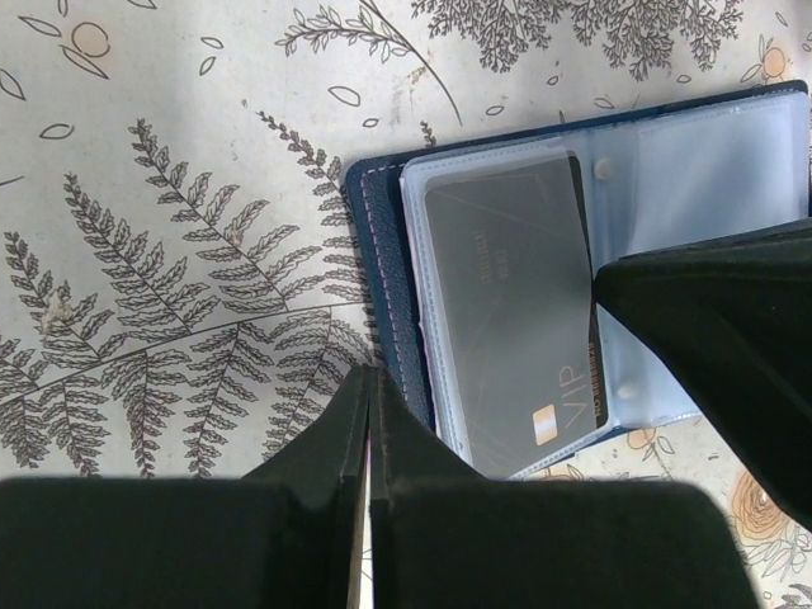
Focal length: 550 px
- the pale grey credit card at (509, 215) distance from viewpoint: 6 in
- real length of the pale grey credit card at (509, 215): 3 in
